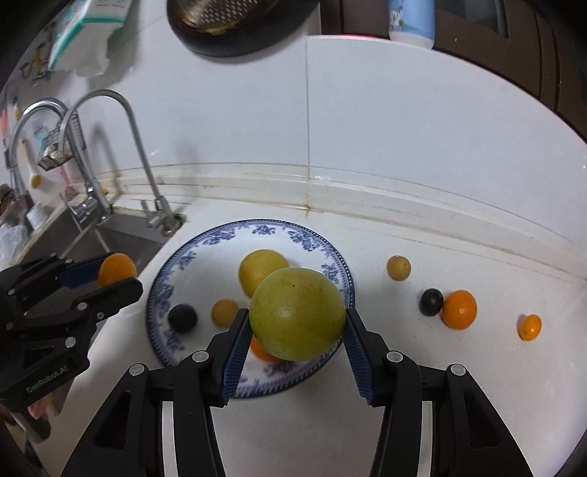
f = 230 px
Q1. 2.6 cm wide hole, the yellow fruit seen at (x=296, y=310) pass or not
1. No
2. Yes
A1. 1. No

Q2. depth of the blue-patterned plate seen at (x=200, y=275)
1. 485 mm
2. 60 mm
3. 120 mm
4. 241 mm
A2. 4. 241 mm

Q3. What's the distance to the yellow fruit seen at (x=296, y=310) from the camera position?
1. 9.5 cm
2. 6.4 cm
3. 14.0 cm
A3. 1. 9.5 cm

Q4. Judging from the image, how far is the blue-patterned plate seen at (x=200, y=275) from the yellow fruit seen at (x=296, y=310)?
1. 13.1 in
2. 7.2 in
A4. 2. 7.2 in

